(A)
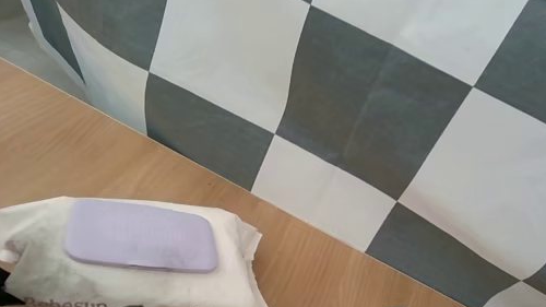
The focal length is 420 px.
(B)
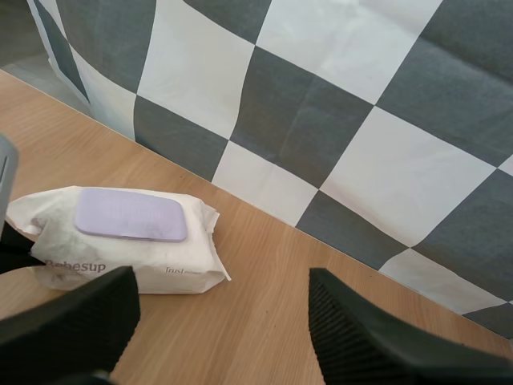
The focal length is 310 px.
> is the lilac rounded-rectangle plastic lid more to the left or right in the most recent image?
left
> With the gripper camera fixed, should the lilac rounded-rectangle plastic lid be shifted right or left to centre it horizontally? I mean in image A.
right
